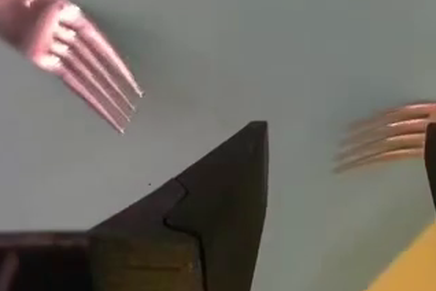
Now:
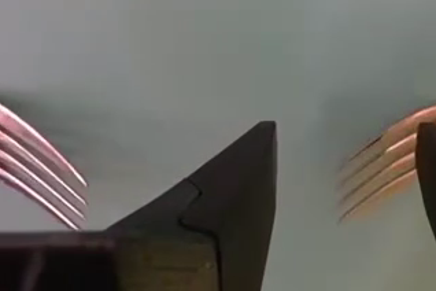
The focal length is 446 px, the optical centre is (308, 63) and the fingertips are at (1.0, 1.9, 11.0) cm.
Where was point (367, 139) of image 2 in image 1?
[363, 117]
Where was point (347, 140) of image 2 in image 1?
[346, 112]
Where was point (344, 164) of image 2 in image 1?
[346, 128]
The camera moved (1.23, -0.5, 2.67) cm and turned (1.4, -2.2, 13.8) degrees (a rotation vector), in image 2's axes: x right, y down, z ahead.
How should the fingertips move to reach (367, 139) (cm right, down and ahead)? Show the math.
Same point in image 1: (363, 117)
Lens distortion: small
Corrected for the turn = (363, 117) rotated by (-1.4, 2.2, -13.8) degrees = (393, 111)
Parallax in y = 111 - 139 = -28 px
Pixels from centre = 111 - 63 = 48 px
Depth = (focal length · move down - pixels from centre · move ahead) / parallax = (446 · (-0.5) - 48 · 2.67) / (-28) = (-223 - 128.16) / (-28) = -351.16 / (-28) = 12.5 cm
Right of the camera = (x - centre x) · depth / focal length = (367 - 308) · 12.5 / 446 = 1.7 cm
Down from the camera = (y - centre y) · depth / focal length = (139 - 63) · 12.5 / 446 = 2.1 cm
From the fingertips = (right, down, depth) - fingertips = (1.7, 2.1, 12.5) - (1.0, 1.9, 11.0) = (0.7, 0.2, 1.5) cm
Between the fingers? maybe
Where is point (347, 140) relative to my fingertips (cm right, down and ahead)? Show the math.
Same point in image 1: (346, 112)
Lens distortion: small
Corrected for the turn = (346, 112) rotated by (-1.4, 2.2, -13.8) degrees = (375, 111)
Parallax in y = 111 - 140 = -29 px
Pixels from centre = 111 - 63 = 48 px
Depth = (focal length · move down - pixels from centre · move ahead) / parallax = (446 · (-0.5) - 48 · 2.67) / (-29) = (-223 - 128.16) / (-29) = -351.16 / (-29) = 12.1 cm
Right of the camera = (x - centre x) · depth / focal length = (347 - 308) · 12.1 / 446 = 1.1 cm
Down from the camera = (y - centre y) · depth / focal length = (140 - 63) · 12.1 / 446 = 2.1 cm
From the fingertips = (right, down, depth) - fingertips = (1.1, 2.1, 12.1) - (1.0, 1.9, 11.0) = (0.1, 0.2, 1.1) cm
Between the fingers? maybe
